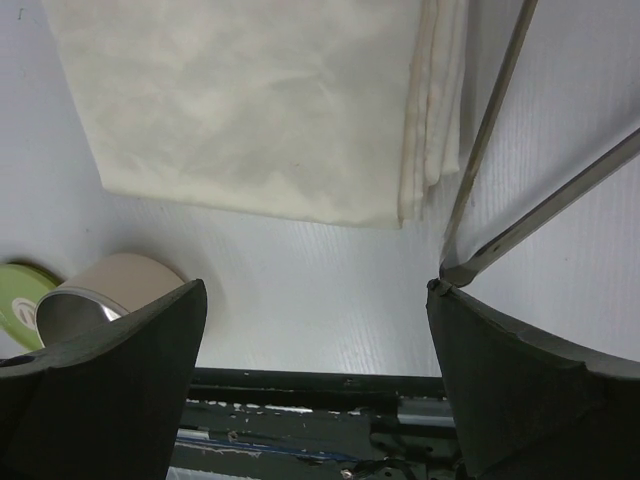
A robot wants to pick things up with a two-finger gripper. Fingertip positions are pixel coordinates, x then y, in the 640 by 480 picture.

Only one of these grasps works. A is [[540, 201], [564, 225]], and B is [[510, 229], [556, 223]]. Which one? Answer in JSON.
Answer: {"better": "A", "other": "slips"}

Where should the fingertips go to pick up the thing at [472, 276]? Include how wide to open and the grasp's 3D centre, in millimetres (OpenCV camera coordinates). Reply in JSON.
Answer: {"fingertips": [[506, 211], [551, 246]], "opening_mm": 34, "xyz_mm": [120, -7, 223]}

